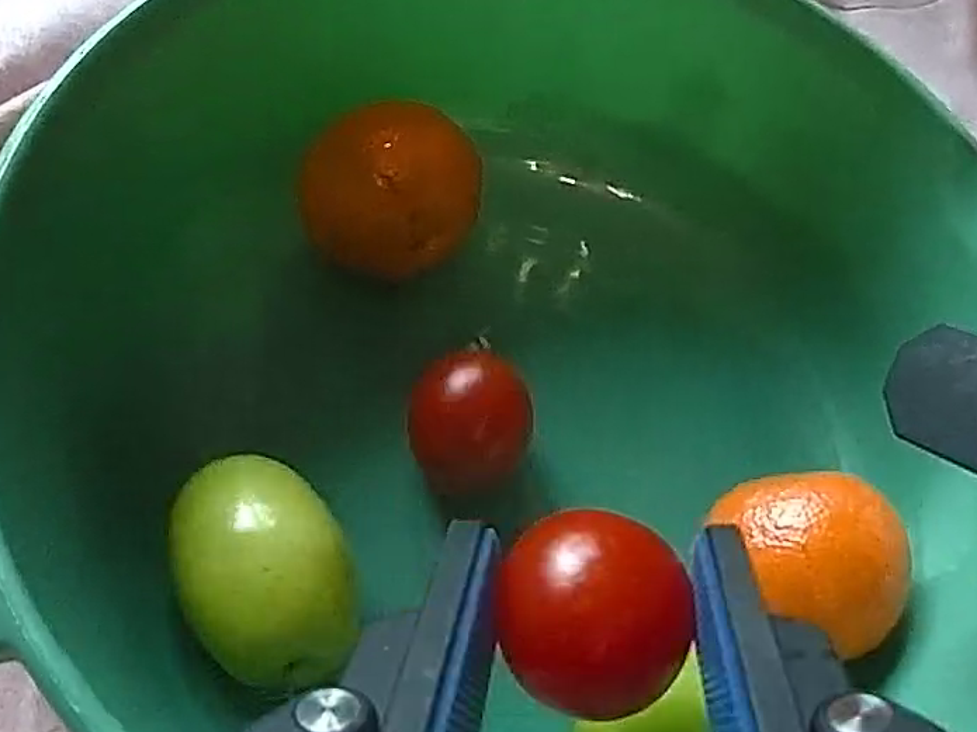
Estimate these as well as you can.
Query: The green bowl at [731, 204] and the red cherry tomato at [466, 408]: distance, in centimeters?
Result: 10.1cm
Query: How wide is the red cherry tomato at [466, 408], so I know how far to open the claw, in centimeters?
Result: 2.7cm
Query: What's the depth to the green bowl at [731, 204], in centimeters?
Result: 23.3cm
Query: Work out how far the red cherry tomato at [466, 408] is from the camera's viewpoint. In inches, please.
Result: 6.8in
